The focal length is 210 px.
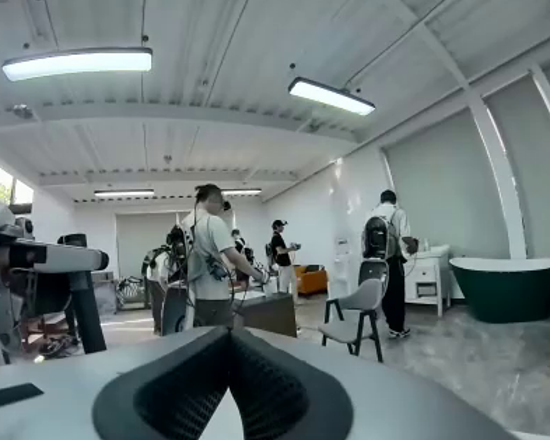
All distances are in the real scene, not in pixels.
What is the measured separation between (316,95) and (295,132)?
869 millimetres

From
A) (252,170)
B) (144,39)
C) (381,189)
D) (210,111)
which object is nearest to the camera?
(144,39)

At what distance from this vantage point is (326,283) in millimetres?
4529

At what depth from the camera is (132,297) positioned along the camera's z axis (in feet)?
13.575

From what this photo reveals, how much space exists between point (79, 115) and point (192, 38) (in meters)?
1.402

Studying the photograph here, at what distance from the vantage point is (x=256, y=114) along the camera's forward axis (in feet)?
8.444

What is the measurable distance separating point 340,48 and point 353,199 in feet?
8.801

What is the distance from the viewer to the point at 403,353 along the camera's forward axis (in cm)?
170.0

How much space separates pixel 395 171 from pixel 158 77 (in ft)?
11.778

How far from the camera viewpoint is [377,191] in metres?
3.559

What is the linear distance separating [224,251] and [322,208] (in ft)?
11.881

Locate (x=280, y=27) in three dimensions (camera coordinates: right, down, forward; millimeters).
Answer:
(122, -1605, 1445)

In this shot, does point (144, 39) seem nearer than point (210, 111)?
Yes

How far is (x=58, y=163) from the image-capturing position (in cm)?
229.1

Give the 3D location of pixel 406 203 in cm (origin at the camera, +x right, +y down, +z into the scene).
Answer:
(209.2, -25.2, 322.6)

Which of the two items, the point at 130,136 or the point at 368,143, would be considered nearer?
the point at 130,136

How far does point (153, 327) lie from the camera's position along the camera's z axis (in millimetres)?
2973

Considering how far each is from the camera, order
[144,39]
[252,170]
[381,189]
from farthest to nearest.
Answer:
[252,170], [381,189], [144,39]

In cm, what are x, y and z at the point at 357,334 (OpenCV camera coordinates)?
(59.8, 78.0, 137.4)

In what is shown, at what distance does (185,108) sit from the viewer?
2096 millimetres

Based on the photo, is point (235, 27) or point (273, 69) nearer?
point (235, 27)

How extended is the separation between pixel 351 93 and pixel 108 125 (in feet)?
10.218

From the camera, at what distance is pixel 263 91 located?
2.233 meters
